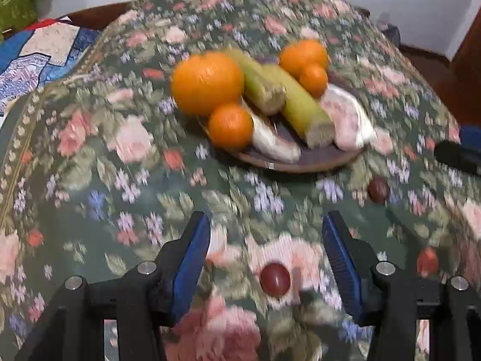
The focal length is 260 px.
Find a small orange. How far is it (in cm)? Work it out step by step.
Position in the image: (230, 123)
Endpoints: (207, 127), (253, 127)
Size in the image = 253 - 207 = 46 px
True size ≈ 3.6 cm
Distance = focal length · true size / size in the image = 260 · 3.6 / 46 = 20.3 cm
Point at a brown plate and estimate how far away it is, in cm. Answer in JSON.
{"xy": [317, 159], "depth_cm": 23.8}
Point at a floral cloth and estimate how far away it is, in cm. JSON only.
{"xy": [99, 173], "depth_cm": 18.7}
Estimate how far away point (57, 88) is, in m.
0.26
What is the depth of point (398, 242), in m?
0.20
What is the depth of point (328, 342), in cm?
14.1
